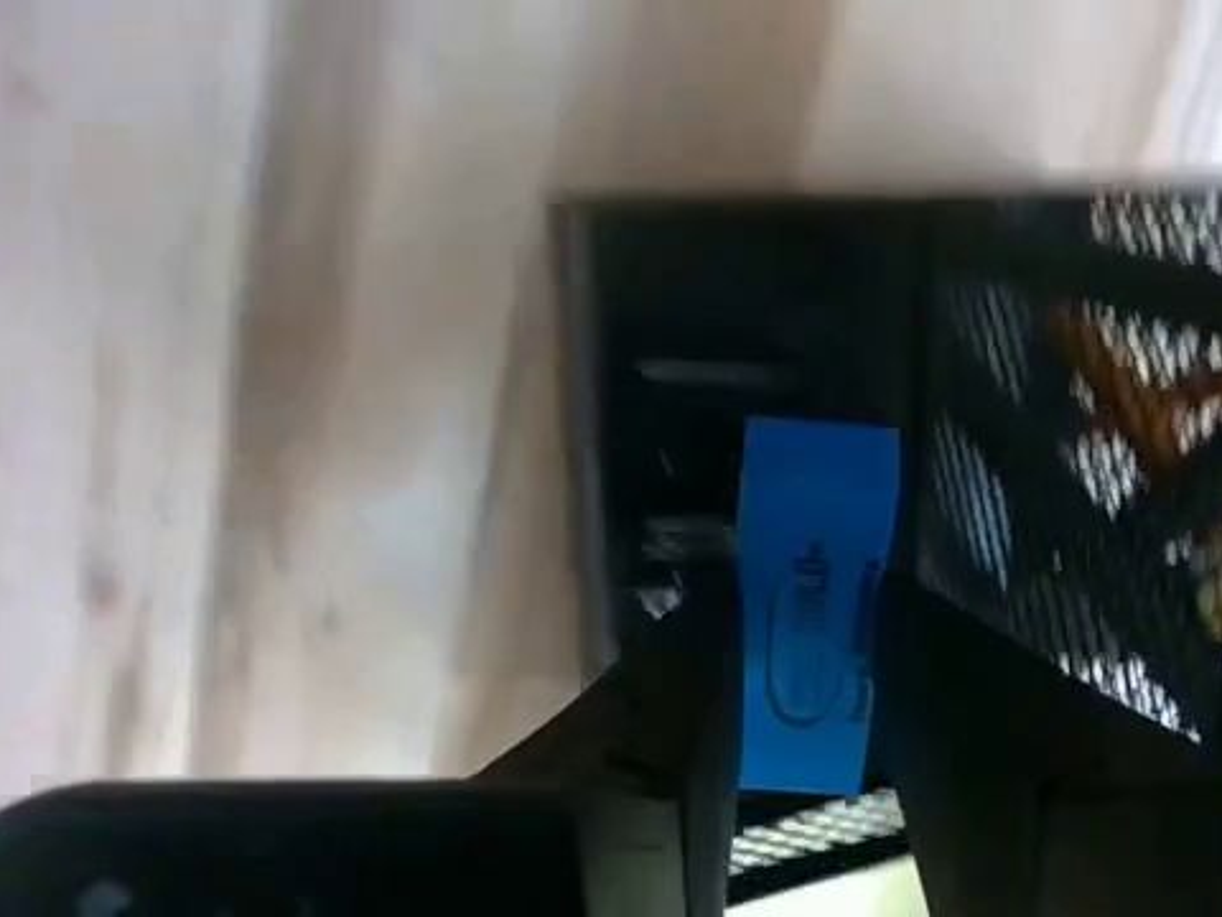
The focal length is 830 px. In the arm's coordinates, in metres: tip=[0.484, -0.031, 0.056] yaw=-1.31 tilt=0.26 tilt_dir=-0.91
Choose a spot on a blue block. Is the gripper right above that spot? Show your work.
Blue block: pixel (818, 607)
Going straight down, the gripper lands at: (815, 602)
Gap right in the image ≈ -0.001 m
Gap up in the image ≈ 0.001 m
Image right, in the arm's axes = (cos(yaw), sin(yaw)) = (cos(-1.31), sin(-1.31)) = (0.258, -0.966)
Image up, in the arm's axes = (-sin(yaw), cos(yaw)) = (0.966, 0.258)
Move = gap right · image right + gap up · image up = -0.001 · (0.258, -0.966) + 0.001 · (0.966, 0.258) = (0.001, 0.001) m
Target = tip + move = (0.484, -0.031) + (0.001, 0.001) = (0.485, -0.030) m
Distance to move = √(0.001² + 0.001²) = 0.001 m
Lined up (within 0.02 m)? 0.001 < 0.02, so yes
